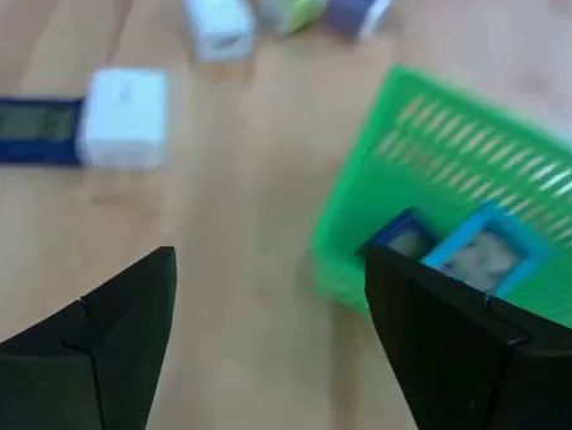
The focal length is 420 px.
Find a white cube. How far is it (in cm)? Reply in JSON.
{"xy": [126, 116], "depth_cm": 20.3}
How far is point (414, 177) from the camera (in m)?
0.232
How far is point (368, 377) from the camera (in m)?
0.186
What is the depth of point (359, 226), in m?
0.216
